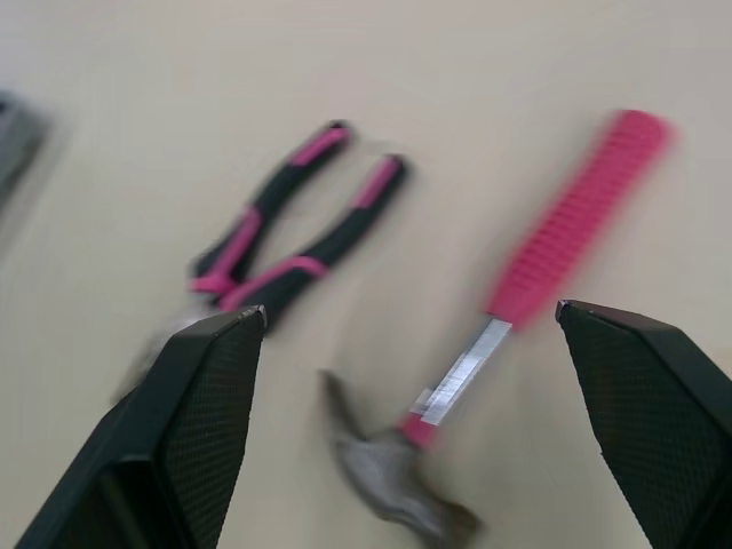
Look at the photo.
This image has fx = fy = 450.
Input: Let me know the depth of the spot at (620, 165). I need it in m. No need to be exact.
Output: 0.16
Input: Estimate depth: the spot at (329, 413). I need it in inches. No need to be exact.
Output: 6
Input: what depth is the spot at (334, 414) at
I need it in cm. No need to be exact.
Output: 16
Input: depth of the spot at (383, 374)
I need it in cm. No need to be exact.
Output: 17
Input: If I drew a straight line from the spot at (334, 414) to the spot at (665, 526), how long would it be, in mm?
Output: 106
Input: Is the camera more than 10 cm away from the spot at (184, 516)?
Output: No.
